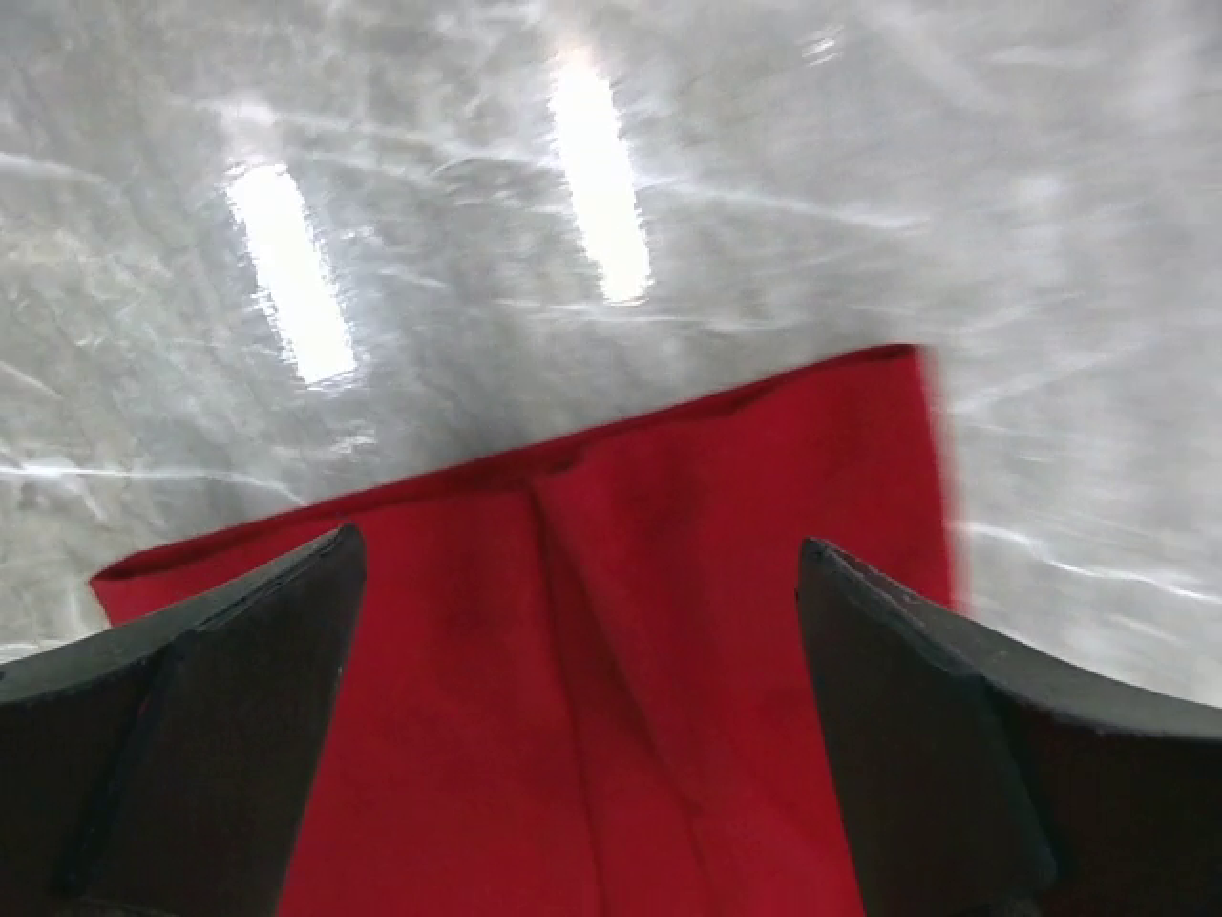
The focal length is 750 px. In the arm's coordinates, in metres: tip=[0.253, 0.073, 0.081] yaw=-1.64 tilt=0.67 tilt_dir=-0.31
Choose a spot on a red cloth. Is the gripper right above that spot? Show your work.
Red cloth: pixel (575, 730)
Where the gripper would land: (546, 467)
Error right in the image: about 0.008 m
Error up in the image: about -0.086 m
Image right, in the arm's axes = (cos(yaw), sin(yaw)) = (cos(-1.64), sin(-1.64)) = (-0.069, -0.998)
Image up, in the arm's axes = (-sin(yaw), cos(yaw)) = (0.998, -0.069)
Move = error right * image right + error up * image up = 0.008 * (-0.069, -0.998) + (-0.086) * (0.998, -0.069) = (-0.086, -0.002) m
Target = tip + move = (0.253, 0.073) + (-0.086, -0.002) = (0.167, 0.071) m
Length of the move = sqrt((-0.086)^2 + (-0.002)^2) = 0.086 m
Lined up (within 0.02 m)? 0.086 >= 0.02, so no
